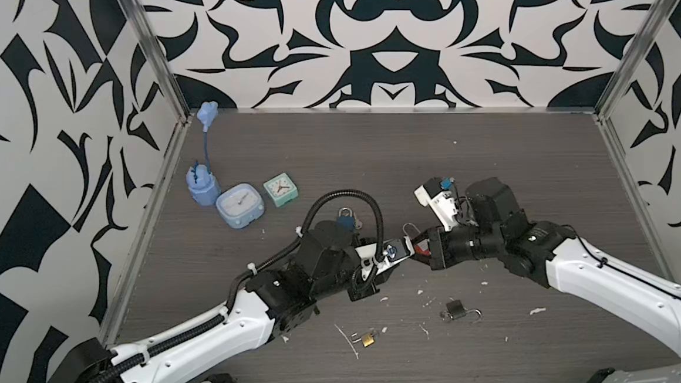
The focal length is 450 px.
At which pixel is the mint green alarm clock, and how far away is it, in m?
(281, 187), 1.049 m
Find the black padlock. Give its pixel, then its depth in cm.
(455, 309), 88.5 cm
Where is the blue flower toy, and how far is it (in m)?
(204, 189), 0.999 m
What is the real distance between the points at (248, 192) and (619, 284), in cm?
77.7
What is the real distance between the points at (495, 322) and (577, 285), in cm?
35.6
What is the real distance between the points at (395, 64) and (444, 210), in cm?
55.2
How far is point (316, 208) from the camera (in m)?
0.590
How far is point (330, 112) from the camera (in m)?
1.275
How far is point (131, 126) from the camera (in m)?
1.034
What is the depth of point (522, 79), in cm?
121.5
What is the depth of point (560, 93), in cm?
124.9
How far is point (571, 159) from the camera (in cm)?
115.5
